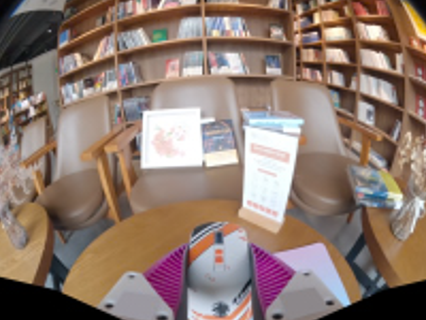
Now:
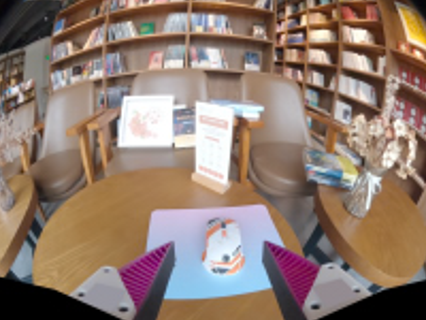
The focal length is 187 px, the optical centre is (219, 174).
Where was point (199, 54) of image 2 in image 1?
[218, 59]
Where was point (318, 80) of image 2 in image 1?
[338, 79]
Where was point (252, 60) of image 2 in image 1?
[273, 64]
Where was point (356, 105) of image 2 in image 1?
[379, 105]
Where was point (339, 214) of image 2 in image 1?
[387, 238]
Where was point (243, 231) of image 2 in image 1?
hidden
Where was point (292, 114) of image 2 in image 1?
[325, 122]
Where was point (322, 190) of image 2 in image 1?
[370, 213]
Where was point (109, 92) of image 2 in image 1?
[126, 105]
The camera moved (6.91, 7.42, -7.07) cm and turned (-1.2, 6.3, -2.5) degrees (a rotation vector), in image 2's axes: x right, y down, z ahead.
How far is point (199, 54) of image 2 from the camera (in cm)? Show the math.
Same point in image 1: (218, 59)
Lens distortion: too large to triangulate
Depth ≈ 148.2 cm
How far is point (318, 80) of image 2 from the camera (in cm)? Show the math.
Same point in image 1: (338, 79)
Lens distortion: too large to triangulate
Depth ≈ 219.3 cm
